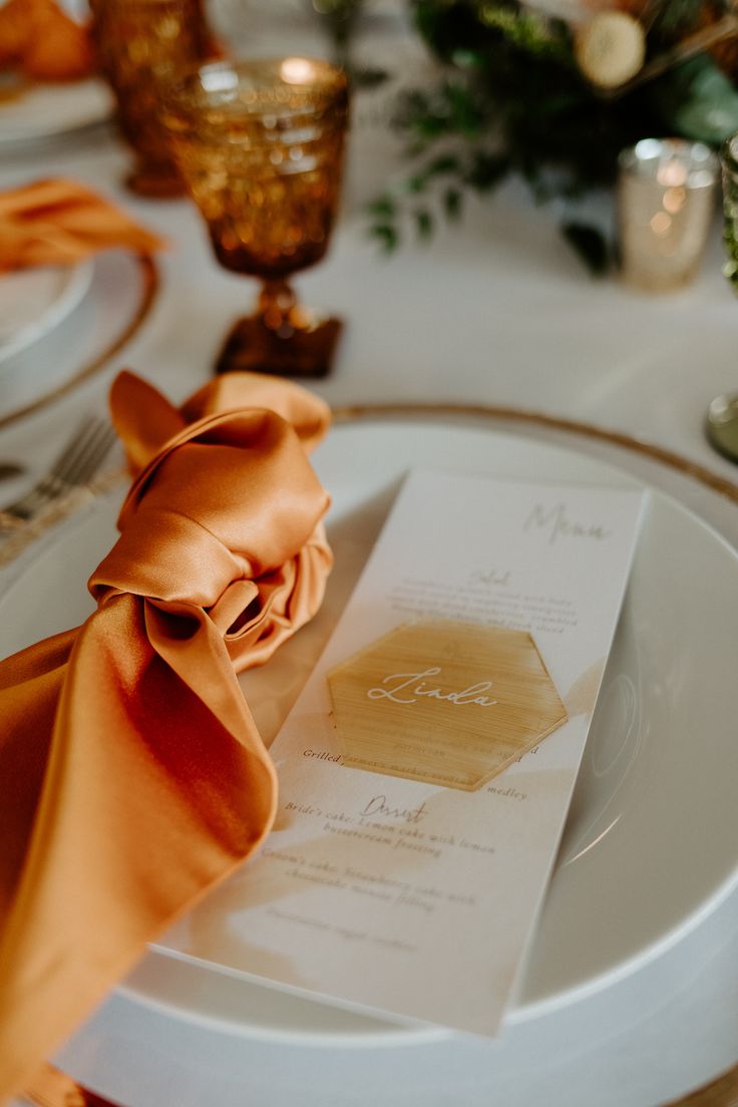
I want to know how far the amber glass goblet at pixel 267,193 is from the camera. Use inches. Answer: about 26.2 inches
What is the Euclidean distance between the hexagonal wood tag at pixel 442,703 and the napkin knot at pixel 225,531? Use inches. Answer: about 3.8 inches
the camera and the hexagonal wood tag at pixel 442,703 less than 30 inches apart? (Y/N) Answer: Y
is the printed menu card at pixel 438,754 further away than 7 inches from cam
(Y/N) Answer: Y
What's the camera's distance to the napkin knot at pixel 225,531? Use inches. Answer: about 19.4 inches
